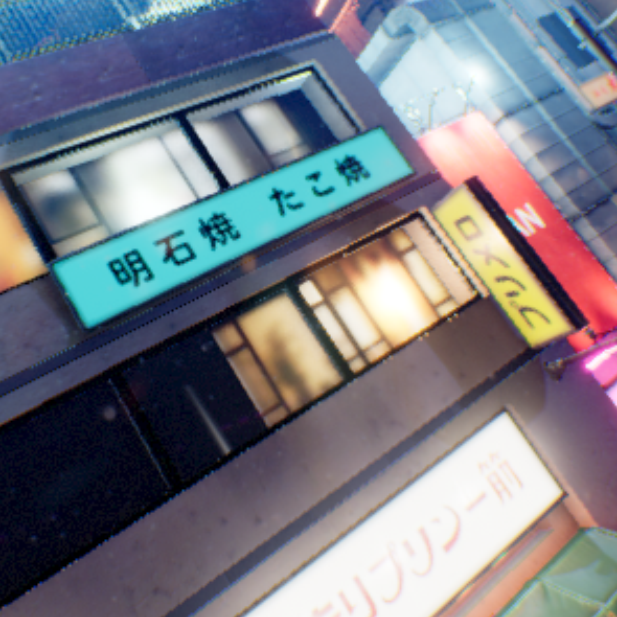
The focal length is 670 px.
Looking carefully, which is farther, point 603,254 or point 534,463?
point 603,254

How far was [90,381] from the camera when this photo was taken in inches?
302

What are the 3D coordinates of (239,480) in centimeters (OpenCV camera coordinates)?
(-85, 195, 789)

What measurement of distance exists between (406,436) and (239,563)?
2736mm

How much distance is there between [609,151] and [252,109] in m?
8.56

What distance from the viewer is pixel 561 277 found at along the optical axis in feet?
44.4

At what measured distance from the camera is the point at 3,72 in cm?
844

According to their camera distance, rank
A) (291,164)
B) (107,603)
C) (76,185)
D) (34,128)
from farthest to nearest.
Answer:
1. (291,164)
2. (76,185)
3. (34,128)
4. (107,603)

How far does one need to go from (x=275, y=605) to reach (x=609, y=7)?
60.4 ft

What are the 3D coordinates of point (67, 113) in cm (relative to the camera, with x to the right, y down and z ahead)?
(-335, -272, 873)

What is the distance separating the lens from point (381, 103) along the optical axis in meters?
11.1

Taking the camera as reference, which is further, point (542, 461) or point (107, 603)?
point (542, 461)

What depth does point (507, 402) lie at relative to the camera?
987cm

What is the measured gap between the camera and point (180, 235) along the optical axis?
339 inches

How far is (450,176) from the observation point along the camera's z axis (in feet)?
44.0

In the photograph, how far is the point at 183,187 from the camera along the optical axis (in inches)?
382

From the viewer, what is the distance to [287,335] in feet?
31.3

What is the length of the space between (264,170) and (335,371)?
3.32m

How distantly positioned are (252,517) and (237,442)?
1164mm

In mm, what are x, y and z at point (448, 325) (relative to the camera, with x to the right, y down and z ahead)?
(1912, 187, 9960)

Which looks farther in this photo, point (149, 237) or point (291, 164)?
point (291, 164)

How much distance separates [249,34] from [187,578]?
8.00m

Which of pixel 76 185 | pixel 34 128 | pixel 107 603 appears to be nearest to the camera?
pixel 107 603
